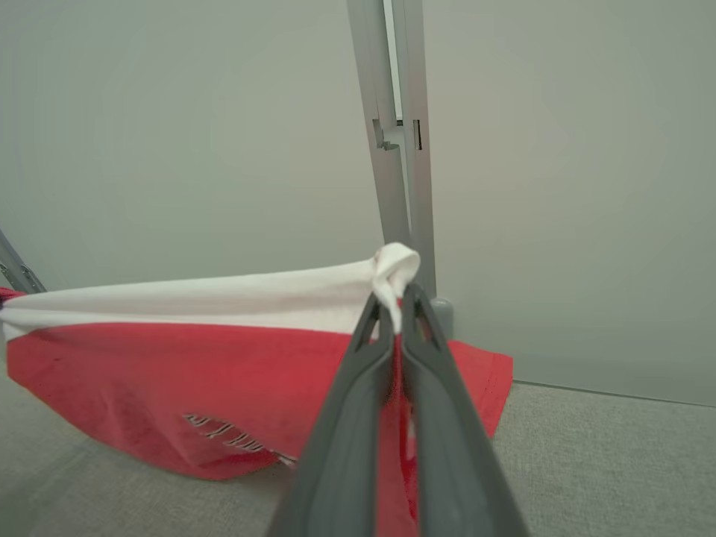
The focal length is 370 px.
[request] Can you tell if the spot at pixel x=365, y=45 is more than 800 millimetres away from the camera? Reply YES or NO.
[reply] NO
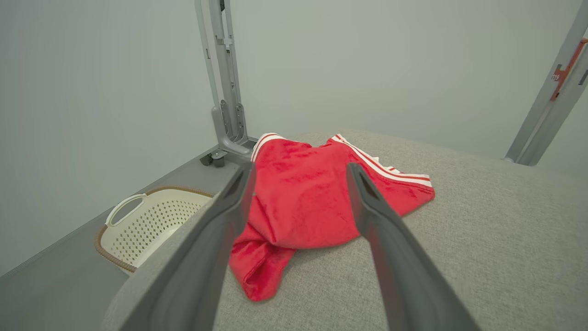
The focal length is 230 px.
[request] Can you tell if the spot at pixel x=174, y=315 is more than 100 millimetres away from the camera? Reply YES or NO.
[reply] NO
